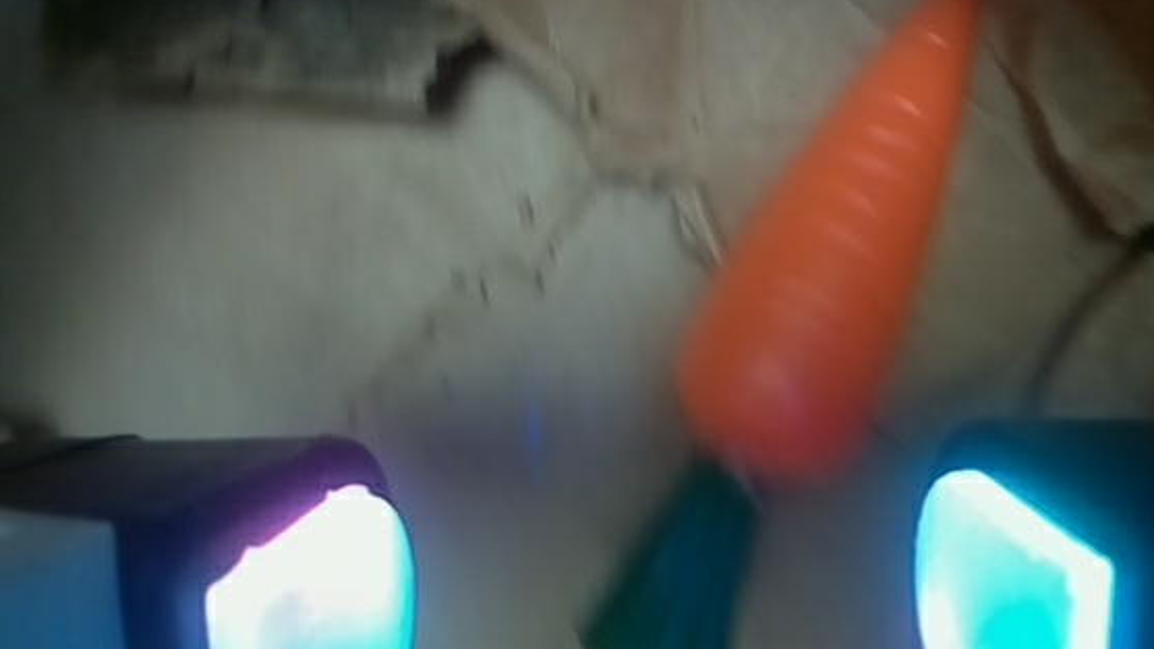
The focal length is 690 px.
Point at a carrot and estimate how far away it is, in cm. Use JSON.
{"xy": [790, 347], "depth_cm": 9.7}
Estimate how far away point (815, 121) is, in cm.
12.3
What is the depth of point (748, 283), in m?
0.100
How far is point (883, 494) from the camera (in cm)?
11.9
